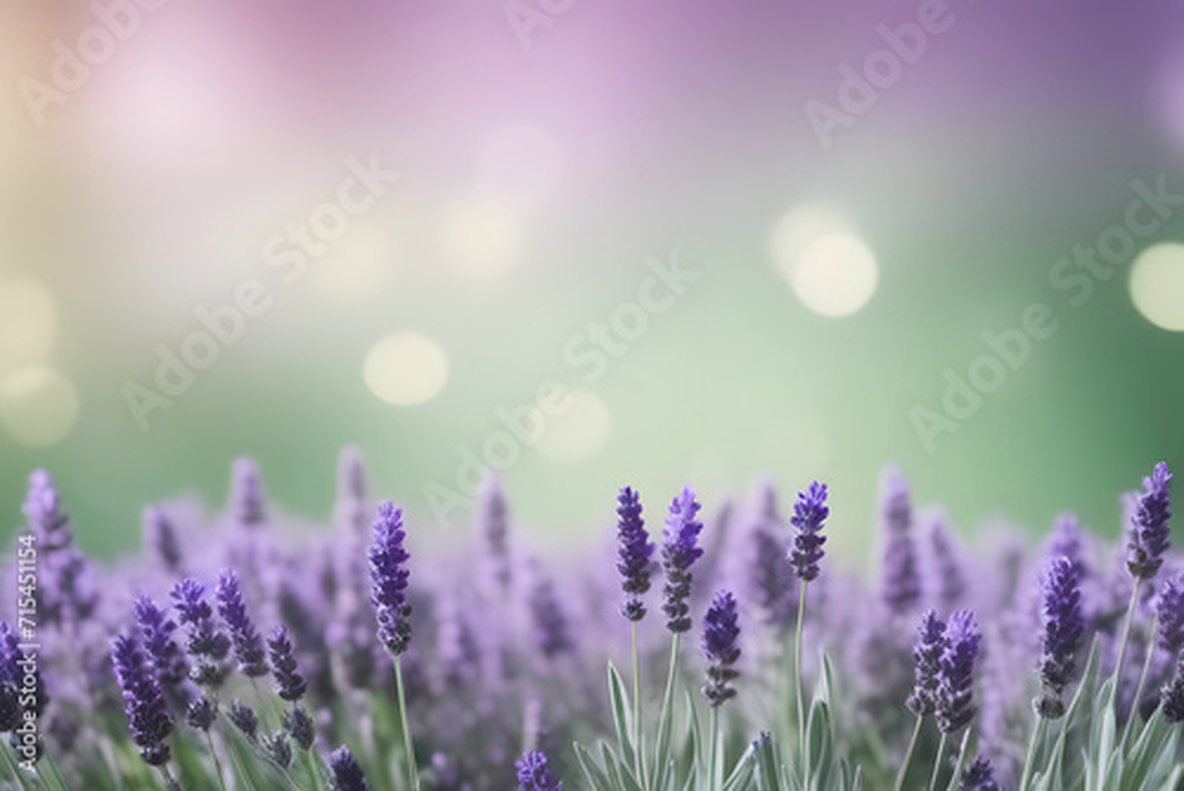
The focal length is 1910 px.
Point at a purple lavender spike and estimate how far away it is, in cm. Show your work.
Location: (1059, 635)
Endpoints: (1052, 718), (1064, 557)
Span in the image = √((1064 − 1052)² + (718 − 557)²) = 161 px
Physical span ≈ 5.8 cm
Distance from the camera = focal length × physical span ÷ span in the image = 1910 × 5.8 ÷ 161 = 68.8 cm
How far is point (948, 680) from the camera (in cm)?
67.6
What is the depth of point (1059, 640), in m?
0.683
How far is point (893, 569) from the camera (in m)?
0.908
